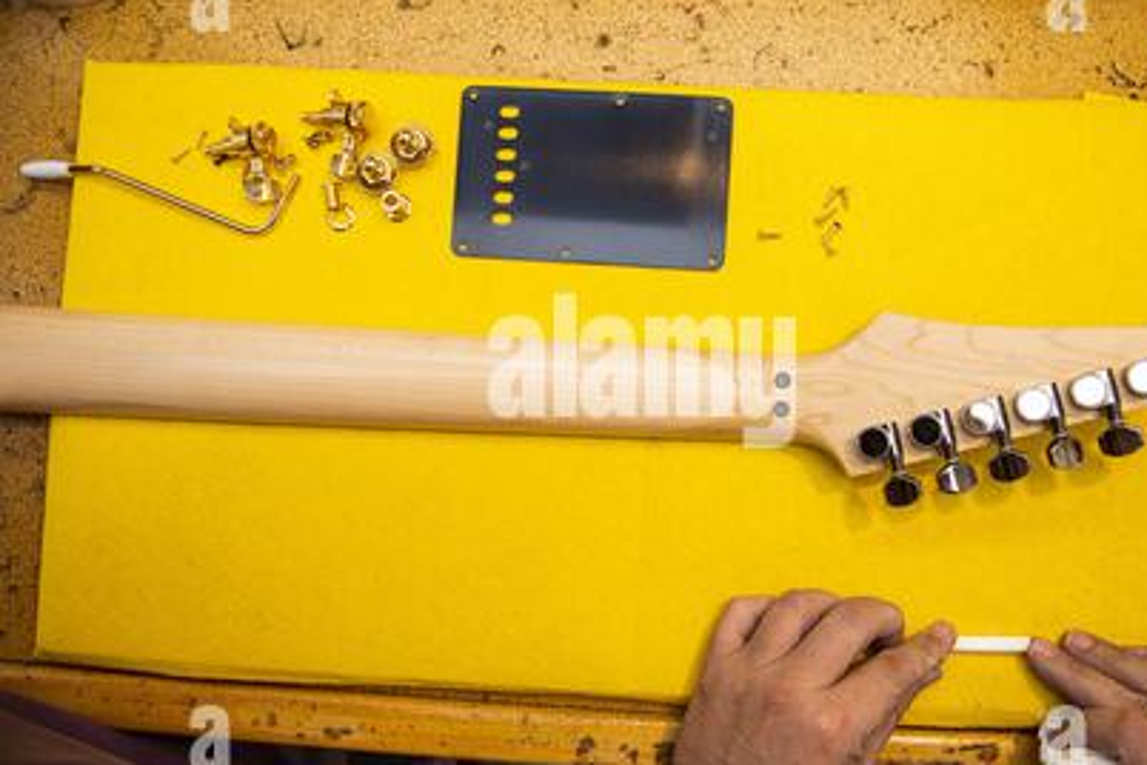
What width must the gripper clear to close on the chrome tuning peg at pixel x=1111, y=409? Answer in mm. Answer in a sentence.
The span of the chrome tuning peg at pixel x=1111, y=409 from edge to edge is 16 millimetres.
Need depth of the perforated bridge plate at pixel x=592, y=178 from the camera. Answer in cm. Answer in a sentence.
The perforated bridge plate at pixel x=592, y=178 sits 71.5 centimetres from the camera.
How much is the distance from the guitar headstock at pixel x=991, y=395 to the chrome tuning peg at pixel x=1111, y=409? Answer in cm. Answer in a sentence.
The chrome tuning peg at pixel x=1111, y=409 lies at a distance from the guitar headstock at pixel x=991, y=395 of about 5.6 centimetres.
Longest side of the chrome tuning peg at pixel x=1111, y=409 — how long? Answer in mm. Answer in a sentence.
The longest measurement of the chrome tuning peg at pixel x=1111, y=409 is around 43 millimetres.
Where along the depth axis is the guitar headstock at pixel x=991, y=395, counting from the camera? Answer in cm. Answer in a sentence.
Seen from the camera, the guitar headstock at pixel x=991, y=395 lies at a depth of 67.2 centimetres.
